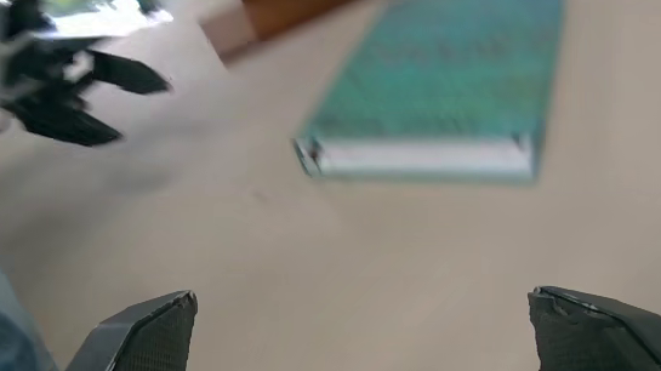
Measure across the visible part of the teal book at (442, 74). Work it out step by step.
Actual size ≈ 16.1 cm
Endpoints: (342, 72), (553, 77)
Size in pixels = sqrt((553 - 342)^2 + (77 - 72)^2) = 211 px
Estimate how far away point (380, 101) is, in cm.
34.5
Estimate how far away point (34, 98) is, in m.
0.399
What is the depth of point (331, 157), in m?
0.341
